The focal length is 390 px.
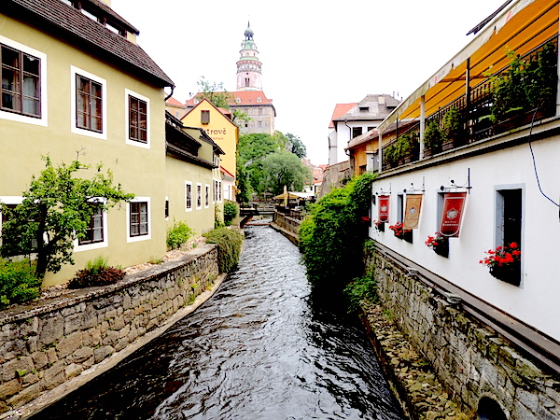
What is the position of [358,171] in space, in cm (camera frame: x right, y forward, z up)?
(524, 2603, 257)

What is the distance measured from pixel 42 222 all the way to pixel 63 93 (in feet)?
10.8

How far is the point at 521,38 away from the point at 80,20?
10.4 metres

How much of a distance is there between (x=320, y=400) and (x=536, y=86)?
639cm

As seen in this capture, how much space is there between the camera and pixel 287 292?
1603 centimetres

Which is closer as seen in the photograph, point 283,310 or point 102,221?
point 102,221

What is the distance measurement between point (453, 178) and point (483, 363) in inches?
129

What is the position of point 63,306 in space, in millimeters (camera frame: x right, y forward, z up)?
(-4262, 7691, -1897)

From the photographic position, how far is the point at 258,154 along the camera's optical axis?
220ft

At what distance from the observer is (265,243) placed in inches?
1277

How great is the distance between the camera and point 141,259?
12336 millimetres

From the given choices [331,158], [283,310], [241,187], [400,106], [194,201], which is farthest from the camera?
[241,187]

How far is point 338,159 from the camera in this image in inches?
1566

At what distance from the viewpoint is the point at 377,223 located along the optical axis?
1259cm

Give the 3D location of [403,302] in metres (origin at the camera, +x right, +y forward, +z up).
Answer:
(2.85, 9.02, -2.14)

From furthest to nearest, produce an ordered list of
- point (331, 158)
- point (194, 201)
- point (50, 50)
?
point (331, 158) > point (194, 201) > point (50, 50)

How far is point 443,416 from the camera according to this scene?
18.3 ft

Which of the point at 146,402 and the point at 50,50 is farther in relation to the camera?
the point at 50,50

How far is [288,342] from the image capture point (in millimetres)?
10641

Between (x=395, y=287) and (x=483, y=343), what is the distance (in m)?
4.82

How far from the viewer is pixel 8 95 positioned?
7910mm

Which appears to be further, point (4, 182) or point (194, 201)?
point (194, 201)

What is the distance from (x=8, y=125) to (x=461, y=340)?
29.8ft
